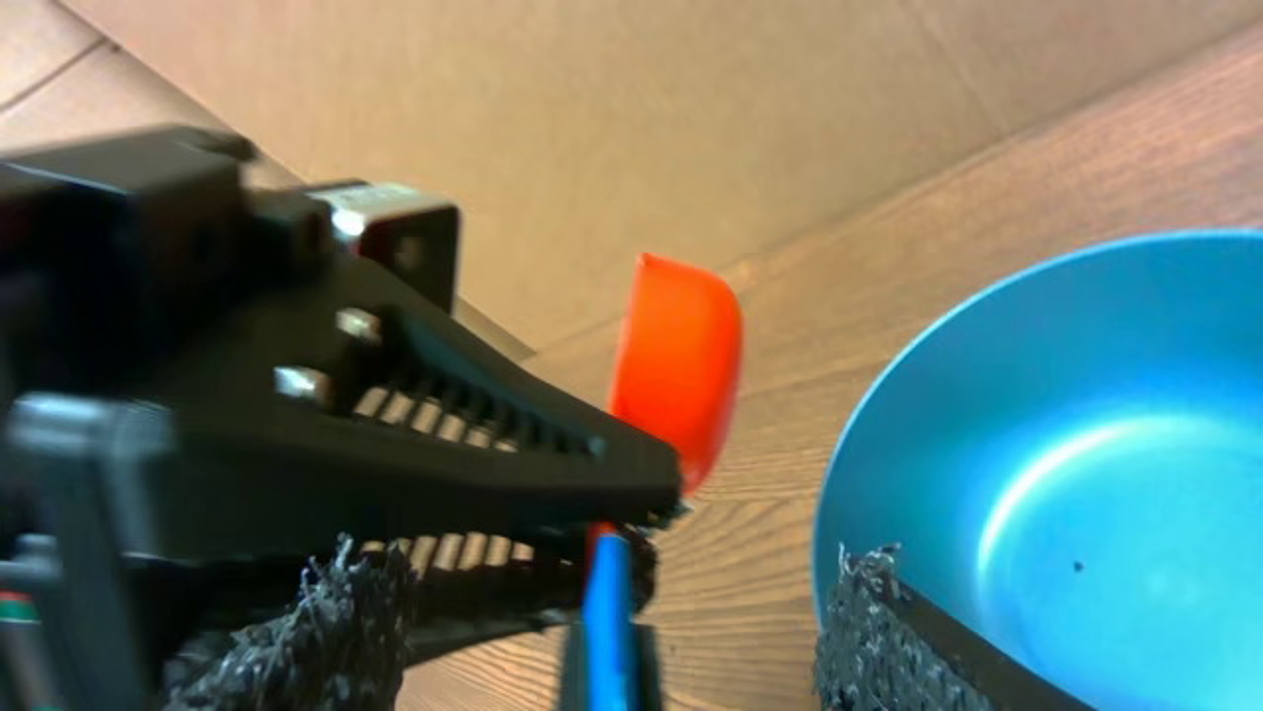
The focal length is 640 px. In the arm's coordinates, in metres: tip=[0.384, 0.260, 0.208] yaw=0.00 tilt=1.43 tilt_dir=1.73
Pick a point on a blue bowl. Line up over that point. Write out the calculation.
Blue bowl: pixel (1050, 453)
Where the gripper would land: (625, 588)
Offset right in the picture ≈ 0.043 m
Offset up in the picture ≈ 0.112 m
Picture right, in the arm's axes = (cos(yaw), sin(yaw)) = (cos(0.00), sin(0.00)) = (1.000, 0.000)
Picture up, in the arm's axes = (-sin(yaw), cos(yaw)) = (0.000, 1.000)
Move = offset right · picture right + offset up · picture up = 0.043 · (1.000, 0.000) + 0.112 · (0.000, 1.000) = (0.043, 0.112) m
New position = tip + move = (0.384, 0.260) + (0.043, 0.112) = (0.427, 0.372) m
Distance to move = √(0.043² + 0.112²) = 0.120 m
Lined up already (within 0.02 m)? 0.120 ≥ 0.02, so no
